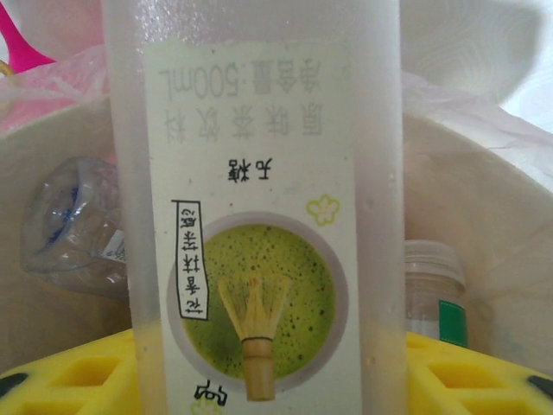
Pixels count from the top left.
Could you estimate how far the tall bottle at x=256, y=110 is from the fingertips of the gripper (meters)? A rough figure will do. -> Around 0.06 meters to the tall bottle at x=256, y=110.
